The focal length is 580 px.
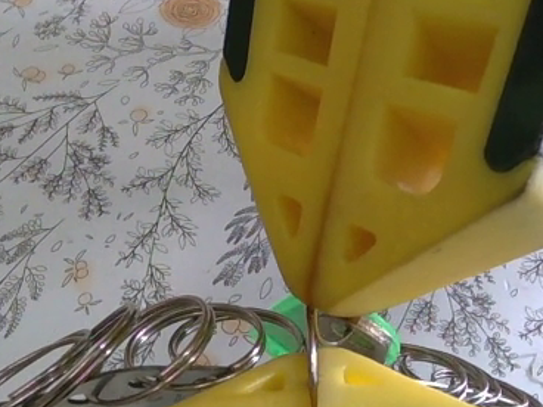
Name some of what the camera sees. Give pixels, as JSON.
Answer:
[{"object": "keyring", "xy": [146, 350]}]

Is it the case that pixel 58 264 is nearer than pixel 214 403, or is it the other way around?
pixel 214 403

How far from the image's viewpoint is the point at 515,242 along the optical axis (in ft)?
0.24

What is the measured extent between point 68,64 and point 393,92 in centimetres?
30.4

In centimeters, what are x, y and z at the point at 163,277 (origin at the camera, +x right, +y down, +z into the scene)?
(-4.9, 3.3, 26.5)

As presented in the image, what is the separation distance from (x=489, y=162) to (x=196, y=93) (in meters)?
0.28

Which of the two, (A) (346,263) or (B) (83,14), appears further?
(B) (83,14)

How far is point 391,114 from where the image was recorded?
0.236 feet

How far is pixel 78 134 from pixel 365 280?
10.25 inches

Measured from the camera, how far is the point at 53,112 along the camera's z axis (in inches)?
12.35

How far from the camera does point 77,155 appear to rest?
29.9 centimetres

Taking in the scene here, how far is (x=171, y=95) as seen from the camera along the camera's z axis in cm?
32.8

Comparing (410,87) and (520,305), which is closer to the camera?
(410,87)

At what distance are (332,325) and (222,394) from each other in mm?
25

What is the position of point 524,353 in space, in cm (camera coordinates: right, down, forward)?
(11.4, 6.8, 25.7)

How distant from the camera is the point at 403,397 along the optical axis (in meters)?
0.07

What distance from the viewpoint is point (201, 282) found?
0.27 m

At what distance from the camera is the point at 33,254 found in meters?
0.27
